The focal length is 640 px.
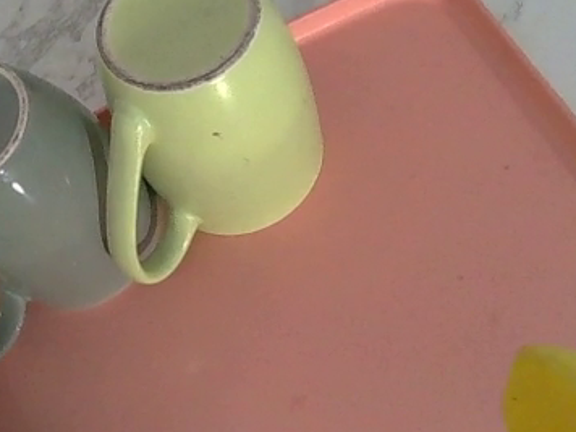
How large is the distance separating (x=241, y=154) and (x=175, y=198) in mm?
42

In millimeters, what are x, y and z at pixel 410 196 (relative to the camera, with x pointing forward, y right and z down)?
(284, 53, -9)

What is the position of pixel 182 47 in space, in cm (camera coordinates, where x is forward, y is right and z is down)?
(20.3, -3.5, -5.5)

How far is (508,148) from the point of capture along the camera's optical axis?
287 mm

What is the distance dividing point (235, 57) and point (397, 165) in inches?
4.57

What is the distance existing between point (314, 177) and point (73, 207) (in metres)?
0.111

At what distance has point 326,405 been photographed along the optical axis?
0.841 feet

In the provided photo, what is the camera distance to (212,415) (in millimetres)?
260

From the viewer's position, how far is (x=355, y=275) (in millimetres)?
274

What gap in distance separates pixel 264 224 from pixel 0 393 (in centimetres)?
13.9

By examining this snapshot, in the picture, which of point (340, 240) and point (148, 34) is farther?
point (340, 240)

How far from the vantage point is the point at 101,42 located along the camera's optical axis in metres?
0.206

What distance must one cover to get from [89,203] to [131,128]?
0.039 meters

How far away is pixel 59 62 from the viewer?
33.9 cm

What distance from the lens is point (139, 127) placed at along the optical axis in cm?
20.8

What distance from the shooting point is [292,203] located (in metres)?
0.282

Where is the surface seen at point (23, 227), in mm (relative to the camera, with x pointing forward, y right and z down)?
(213, -92, 4)

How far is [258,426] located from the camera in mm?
256

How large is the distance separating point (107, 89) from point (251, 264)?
0.348 ft

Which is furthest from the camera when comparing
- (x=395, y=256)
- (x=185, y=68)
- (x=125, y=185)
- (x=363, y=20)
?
(x=363, y=20)

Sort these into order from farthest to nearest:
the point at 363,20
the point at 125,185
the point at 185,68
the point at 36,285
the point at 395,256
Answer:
the point at 363,20 > the point at 395,256 > the point at 36,285 > the point at 125,185 > the point at 185,68

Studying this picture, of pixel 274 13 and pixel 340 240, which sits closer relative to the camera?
pixel 274 13

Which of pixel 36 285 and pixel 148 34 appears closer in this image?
pixel 148 34
